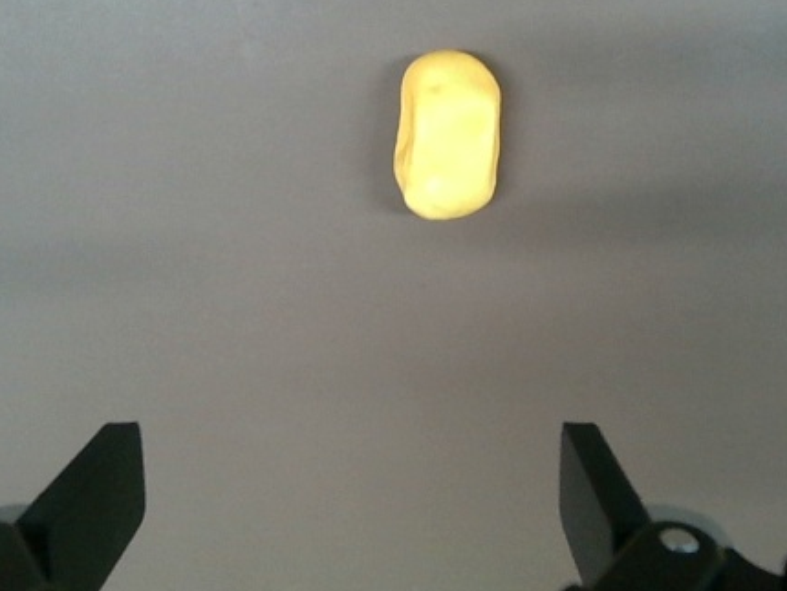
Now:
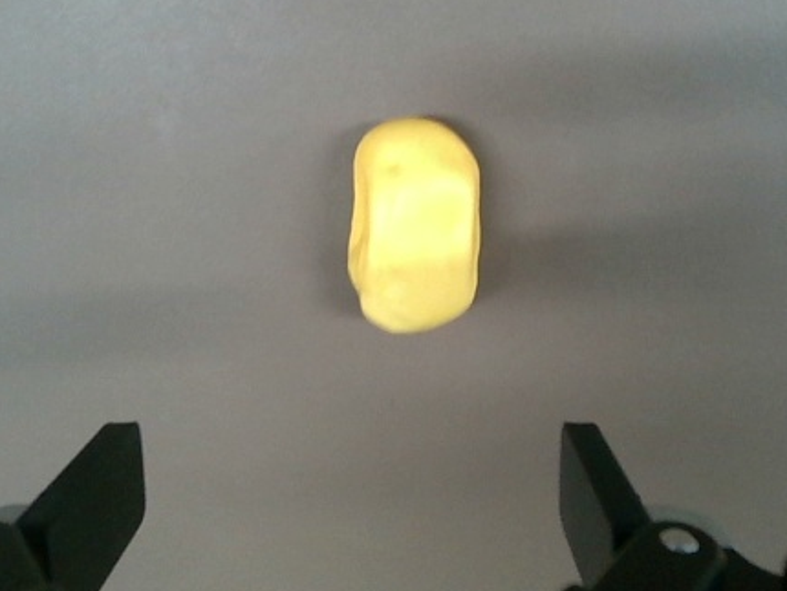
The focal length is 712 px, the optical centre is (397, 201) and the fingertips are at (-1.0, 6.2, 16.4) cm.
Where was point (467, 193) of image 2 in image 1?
[491, 108]
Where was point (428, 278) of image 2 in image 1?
[459, 174]
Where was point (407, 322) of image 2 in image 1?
[441, 211]
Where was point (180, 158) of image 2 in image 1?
[261, 78]
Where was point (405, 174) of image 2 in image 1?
[443, 93]
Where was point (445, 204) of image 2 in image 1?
[474, 116]
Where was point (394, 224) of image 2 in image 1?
[433, 131]
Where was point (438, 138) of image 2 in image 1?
[470, 66]
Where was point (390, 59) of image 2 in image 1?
[433, 4]
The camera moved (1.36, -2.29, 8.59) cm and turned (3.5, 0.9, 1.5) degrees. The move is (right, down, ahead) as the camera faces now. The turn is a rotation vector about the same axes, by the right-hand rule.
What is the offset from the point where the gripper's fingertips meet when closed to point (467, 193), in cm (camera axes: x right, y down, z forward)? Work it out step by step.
Match in image 1: (491, 108)
Lens distortion: small
Without the rotation = (491, 108) rotated by (-3.5, -0.9, -1.5) degrees = (477, 150)
Parallax in y = 150 - 193 = -43 px
Pixels from centre = 150 - 201 = -51 px
Depth = (focal length * move down - pixels from centre * move ahead) / parallax = (712 * (-2.29) - (-51) * 8.59) / (-43) = (-1630.48 - (-438.09)) / (-43) = -1192.39 / (-43) = 27.7 cm
Right of the camera = (x - centre x) * depth / focal length = (467 - 397) * 27.7 / 712 = 2.7 cm
Down from the camera = (y - centre y) * depth / focal length = (193 - 201) * 27.7 / 712 = -0.3 cm
Offset = (right, down, depth) - fingertips = (2.7, -0.3, 27.7) - (-1.0, 6.2, 16.4) = (3.7, -6.5, 11.3) cm
Would the fingertips close on that exact spot? no
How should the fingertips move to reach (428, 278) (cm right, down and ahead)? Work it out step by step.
Match in image 1: (459, 174)
Lens distortion: small
Without the rotation = (459, 174) rotated by (-3.5, -0.9, -1.5) degrees = (448, 216)
Parallax in y = 216 - 278 = -62 px
Pixels from centre = 216 - 201 = 15 px
Depth = (focal length * move down - pixels from centre * move ahead) / parallax = (712 * (-2.29) - 15 * 8.59) / (-62) = (-1630.48 - 128.85) / (-62) = -1759.33 / (-62) = 28.4 cm
Right of the camera = (x - centre x) * depth / focal length = (428 - 397) * 28.4 / 712 = 1.2 cm
Down from the camera = (y - centre y) * depth / focal length = (278 - 201) * 28.4 / 712 = 3.1 cm
Offset = (right, down, depth) - fingertips = (1.2, 3.1, 28.4) - (-1.0, 6.2, 16.4) = (2.2, -3.1, 12.0) cm
Would the fingertips close on that exact spot? no
